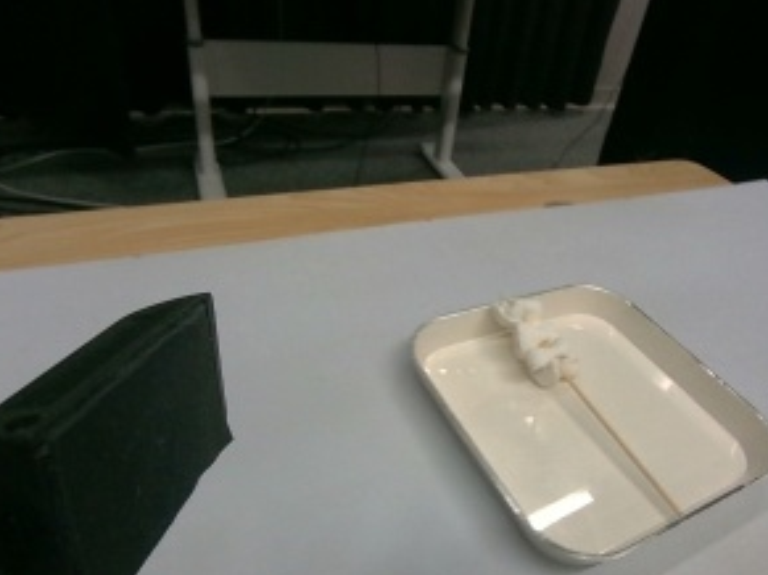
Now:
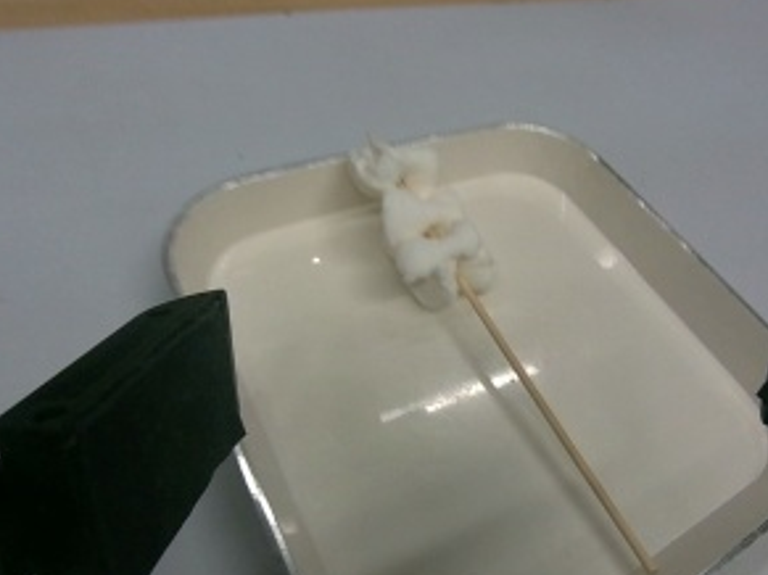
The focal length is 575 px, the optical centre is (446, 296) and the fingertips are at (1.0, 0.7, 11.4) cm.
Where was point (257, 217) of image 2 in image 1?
[445, 338]
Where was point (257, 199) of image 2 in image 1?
[448, 327]
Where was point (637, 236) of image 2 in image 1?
[658, 348]
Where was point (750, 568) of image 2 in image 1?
[738, 522]
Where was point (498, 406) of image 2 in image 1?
[590, 437]
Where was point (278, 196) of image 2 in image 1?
[457, 326]
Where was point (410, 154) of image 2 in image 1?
[527, 303]
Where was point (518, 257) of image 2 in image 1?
[588, 360]
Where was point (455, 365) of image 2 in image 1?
[562, 416]
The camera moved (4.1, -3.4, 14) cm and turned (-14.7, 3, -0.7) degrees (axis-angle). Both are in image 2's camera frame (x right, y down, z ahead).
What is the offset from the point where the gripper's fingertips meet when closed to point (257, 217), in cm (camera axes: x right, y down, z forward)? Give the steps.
In image 1: (445, 338)
Lens distortion: small
With the camera's turn undone = (445, 338) rotated by (14.7, -3, 0.7) degrees = (415, 189)
Parallax in x = 415 - 257 = 158 px
Pixels from centre = 415 - 446 = -31 px
Depth = (focal length * move right - pixels from centre * move ahead) / parallax = (575 * 4.1 - (-31) * 14) / 158 = (2357.5 - (-434)) / 158 = 2791.5 / 158 = 17.7 cm
Right of the camera = (x - centre x) * depth / focal length = (257 - 446) * 17.7 / 575 = -5.8 cm
Down from the camera = (y - centre y) * depth / focal length = (217 - 296) * 17.7 / 575 = -2.4 cm
Offset = (right, down, depth) - fingertips = (-5.8, -2.4, 17.7) - (1.0, 0.7, 11.4) = (-6.8, -3.1, 6.3) cm
Between the fingers? no
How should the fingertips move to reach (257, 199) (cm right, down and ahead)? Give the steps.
In image 1: (448, 327)
Lens distortion: small
With the camera's turn undone = (448, 327) rotated by (14.7, -3, 0.7) degrees = (418, 178)
Parallax in x = 418 - 257 = 161 px
Pixels from centre = 418 - 446 = -28 px
Depth = (focal length * move right - pixels from centre * move ahead) / parallax = (575 * 4.1 - (-28) * 14) / 161 = (2357.5 - (-392)) / 161 = 2749.5 / 161 = 17.1 cm
Right of the camera = (x - centre x) * depth / focal length = (257 - 446) * 17.1 / 575 = -5.6 cm
Down from the camera = (y - centre y) * depth / focal length = (199 - 296) * 17.1 / 575 = -2.9 cm
Offset = (right, down, depth) - fingertips = (-5.6, -2.9, 17.1) - (1.0, 0.7, 11.4) = (-6.6, -3.6, 5.7) cm
Between the fingers? no
